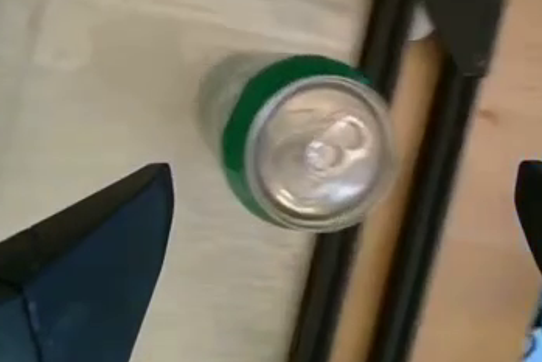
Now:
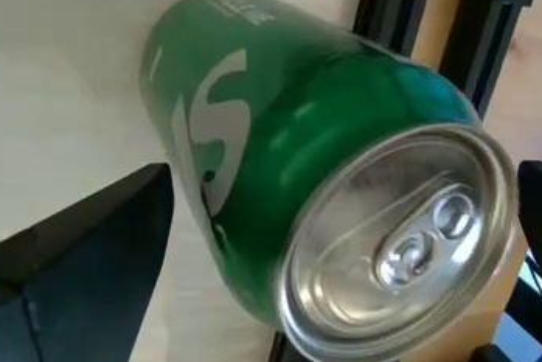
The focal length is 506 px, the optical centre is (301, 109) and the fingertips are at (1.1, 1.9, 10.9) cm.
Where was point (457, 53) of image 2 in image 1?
[435, 121]
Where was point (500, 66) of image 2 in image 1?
[471, 126]
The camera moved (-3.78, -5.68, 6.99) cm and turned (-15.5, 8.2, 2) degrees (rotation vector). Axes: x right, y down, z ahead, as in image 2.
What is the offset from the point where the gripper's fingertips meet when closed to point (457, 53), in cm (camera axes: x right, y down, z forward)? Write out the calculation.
Match in image 1: (435, 121)
Lens distortion: small
Without the rotation = (435, 121) rotated by (15.5, -8.2, -2) degrees = (360, -21)
Shift in x = 360 − 457 = -97 px
Pixels from centre = 360 − 301 = 59 px
Depth = (focal length × move right − pixels from centre × move ahead) / shift = (506 × (-3.78) − 59 × 6.99) / (-97) = (-1912.68 − 412.41) / (-97) = -2325.09 / (-97) = 24.0 cm
Right of the camera = (x − centre x) × depth / focal length = (457 − 301) × 24.0 / 506 = 7.4 cm
Down from the camera = (y − centre y) × depth / focal length = (53 − 109) × 24.0 / 506 = -2.7 cm
From the fingertips = (right, down, depth) − fingertips = (7.4, -2.7, 24.0) − (1.1, 1.9, 10.9) = (6.3, -4.6, 13.1) cm
Would closing now pinch that exact spot? no
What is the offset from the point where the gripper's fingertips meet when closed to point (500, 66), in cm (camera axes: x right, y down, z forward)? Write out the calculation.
Match in image 1: (471, 126)
Lens distortion: small
Without the rotation = (471, 126) rotated by (15.5, -8.2, -2) degrees = (395, -16)
Shift in x = 395 − 500 = -105 px
Pixels from centre = 395 − 301 = 94 px
Depth = (focal length × move right − pixels from centre × move ahead) / shift = (506 × (-3.78) − 94 × 6.99) / (-105) = (-1912.68 − 657.06) / (-105) = -2569.74 / (-105) = 24.5 cm
Right of the camera = (x − centre x) × depth / focal length = (500 − 301) × 24.5 / 506 = 9.6 cm
Down from the camera = (y − centre y) × depth / focal length = (66 − 109) × 24.5 / 506 = -2.1 cm
From the fingertips = (right, down, depth) − fingertips = (9.6, -2.1, 24.5) − (1.1, 1.9, 10.9) = (8.5, -4.0, 13.6) cm
Would closing now pinch that exact spot? no
